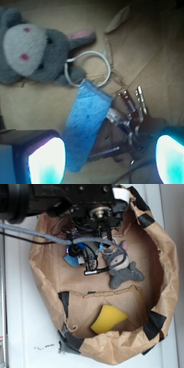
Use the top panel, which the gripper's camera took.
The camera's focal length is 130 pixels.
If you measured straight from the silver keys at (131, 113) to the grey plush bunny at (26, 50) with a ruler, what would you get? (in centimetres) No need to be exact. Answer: Straight line: 9 cm.
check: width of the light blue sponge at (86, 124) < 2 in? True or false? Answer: True.
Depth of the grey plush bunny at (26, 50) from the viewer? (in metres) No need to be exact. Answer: I'd estimate 0.07 m.
